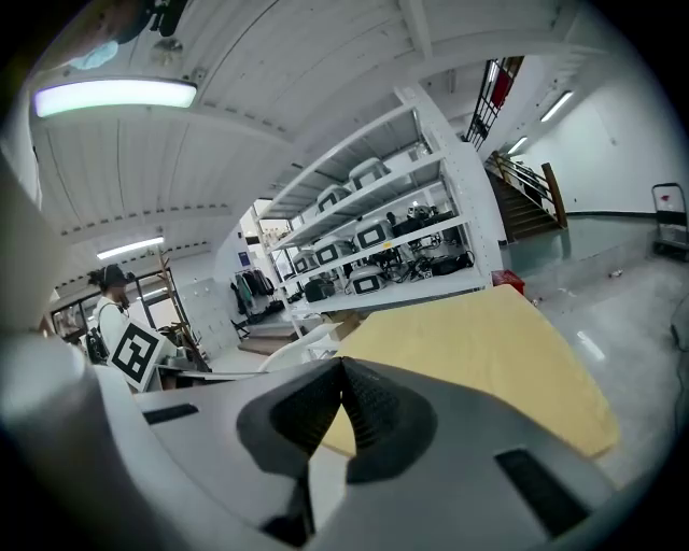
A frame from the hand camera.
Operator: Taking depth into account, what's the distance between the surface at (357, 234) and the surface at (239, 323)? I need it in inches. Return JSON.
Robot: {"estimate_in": 190.7}
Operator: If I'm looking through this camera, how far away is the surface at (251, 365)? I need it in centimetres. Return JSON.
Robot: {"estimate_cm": 238.9}
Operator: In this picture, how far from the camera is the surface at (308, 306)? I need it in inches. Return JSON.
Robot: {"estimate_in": 69.1}
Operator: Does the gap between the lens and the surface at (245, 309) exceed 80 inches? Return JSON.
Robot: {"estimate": true}
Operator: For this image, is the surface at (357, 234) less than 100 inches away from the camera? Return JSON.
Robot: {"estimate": true}
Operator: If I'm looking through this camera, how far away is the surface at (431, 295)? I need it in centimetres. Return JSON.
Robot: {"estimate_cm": 91.7}
